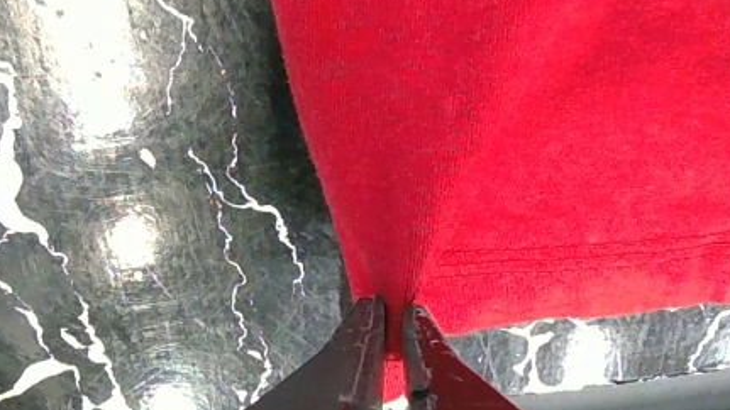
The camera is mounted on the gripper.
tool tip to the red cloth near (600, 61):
0.072 m.
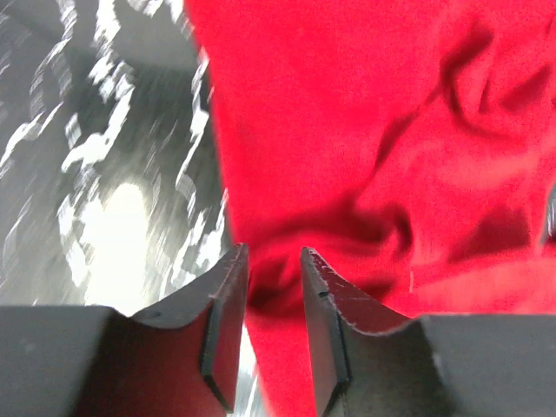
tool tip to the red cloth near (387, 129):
0.103 m.
